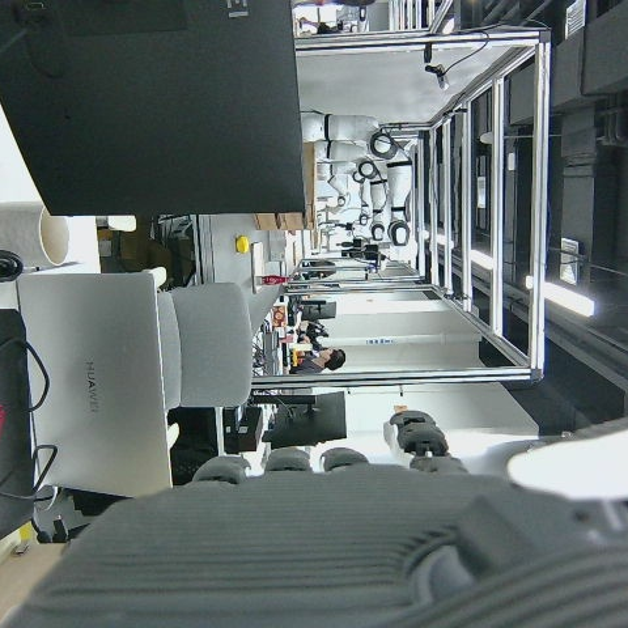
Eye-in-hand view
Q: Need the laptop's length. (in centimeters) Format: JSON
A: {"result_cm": 31.1}
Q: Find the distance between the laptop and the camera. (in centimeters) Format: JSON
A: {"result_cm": 82.0}
